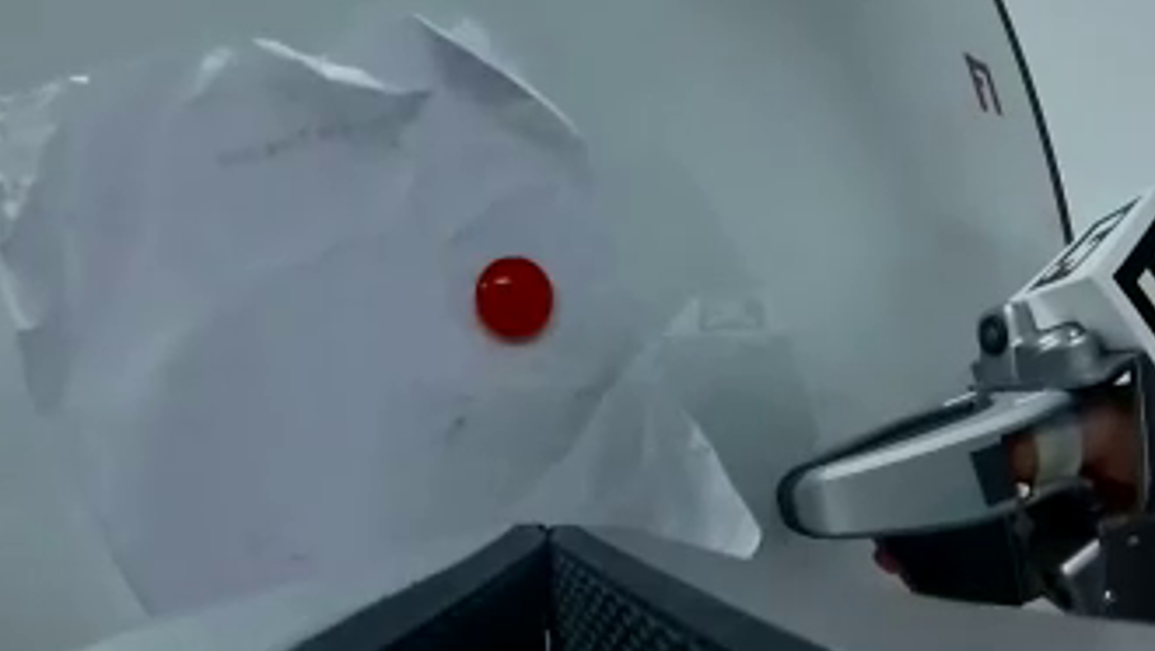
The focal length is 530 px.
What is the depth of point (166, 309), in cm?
15.4
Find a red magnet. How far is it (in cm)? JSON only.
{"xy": [516, 295], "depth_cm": 20.1}
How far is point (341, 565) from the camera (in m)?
0.161
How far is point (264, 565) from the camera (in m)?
0.152
